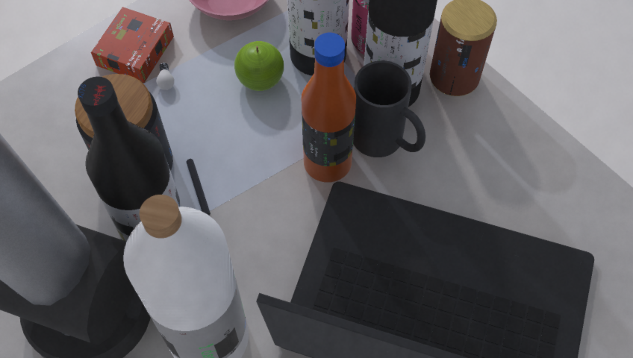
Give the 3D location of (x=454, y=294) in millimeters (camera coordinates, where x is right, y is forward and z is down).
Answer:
(154, 886, 130)

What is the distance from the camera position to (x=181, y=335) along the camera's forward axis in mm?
732

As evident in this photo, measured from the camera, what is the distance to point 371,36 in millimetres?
919

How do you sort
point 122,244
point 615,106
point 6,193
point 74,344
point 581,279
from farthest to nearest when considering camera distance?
point 615,106 → point 581,279 → point 74,344 → point 122,244 → point 6,193

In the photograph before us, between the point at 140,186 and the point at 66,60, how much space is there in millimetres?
386

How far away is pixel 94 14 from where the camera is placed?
207.7 centimetres

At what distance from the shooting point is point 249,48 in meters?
0.998

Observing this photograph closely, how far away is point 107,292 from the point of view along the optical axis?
76.7 cm

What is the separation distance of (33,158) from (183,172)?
7.49 inches

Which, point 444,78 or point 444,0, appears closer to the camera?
point 444,78

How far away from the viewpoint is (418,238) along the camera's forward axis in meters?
0.920

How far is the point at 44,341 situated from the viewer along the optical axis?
839mm

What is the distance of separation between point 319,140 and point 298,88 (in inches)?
6.71

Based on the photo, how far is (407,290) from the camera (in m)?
0.890

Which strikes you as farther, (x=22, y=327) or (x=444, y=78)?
(x=444, y=78)

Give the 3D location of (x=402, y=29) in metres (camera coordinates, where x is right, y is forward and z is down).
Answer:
(0.095, 0.876, -0.166)

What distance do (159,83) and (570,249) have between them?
0.547 metres

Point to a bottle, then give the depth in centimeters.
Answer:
(328, 112), 84.1 centimeters
